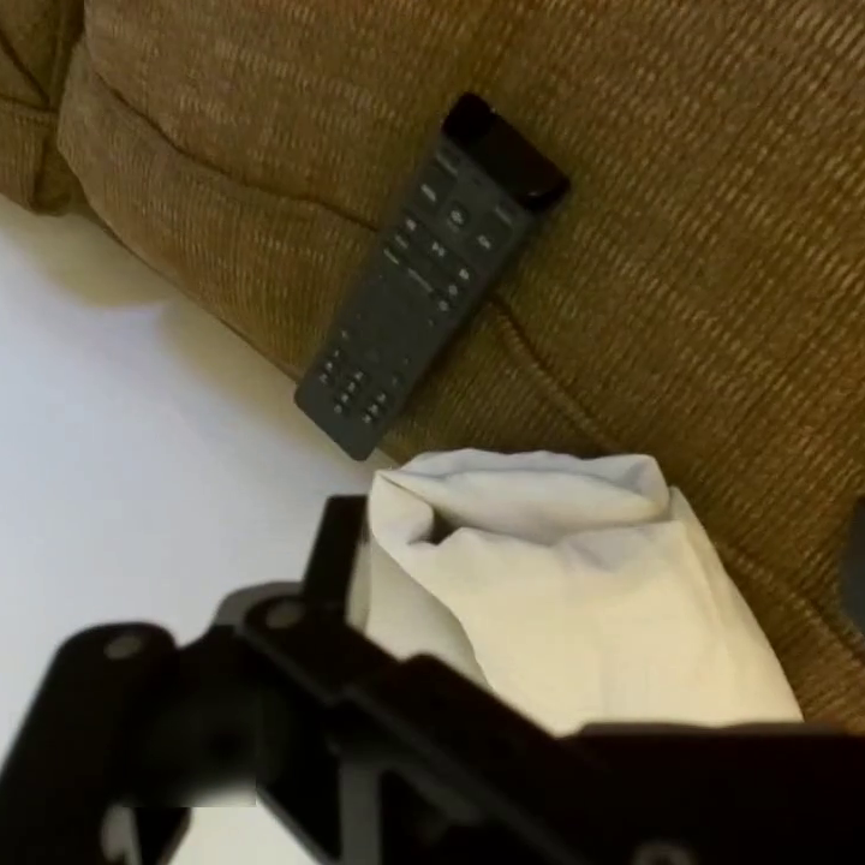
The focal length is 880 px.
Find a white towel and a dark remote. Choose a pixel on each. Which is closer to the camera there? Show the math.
White towel: pixel (598, 613), depth ≈ 26.9 cm
Dark remote: pixel (423, 290), depth ≈ 32.5 cm
Depths: 26.9 < 32.5
Answer: white towel
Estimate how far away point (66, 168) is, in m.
0.458
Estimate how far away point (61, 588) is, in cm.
44.4
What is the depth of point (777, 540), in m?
0.295
